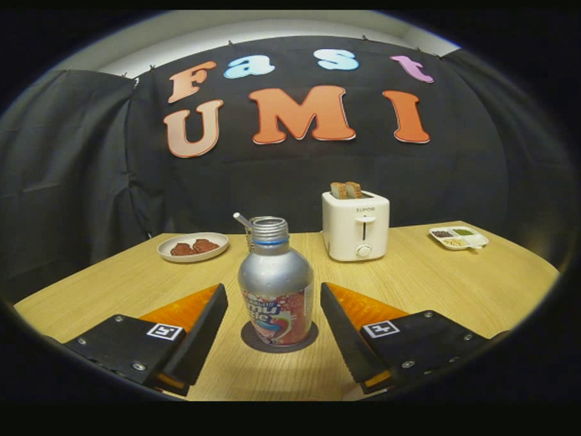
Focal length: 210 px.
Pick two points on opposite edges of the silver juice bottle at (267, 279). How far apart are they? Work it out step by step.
True span ≈ 7.0 cm
Endpoints: (238, 282), (312, 276)
Span in pixels = sqrt((312 - 238)^2 + (282 - 276)^2) = 74 px
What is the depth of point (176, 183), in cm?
94.8
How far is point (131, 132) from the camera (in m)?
0.921
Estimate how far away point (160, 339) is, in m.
0.065
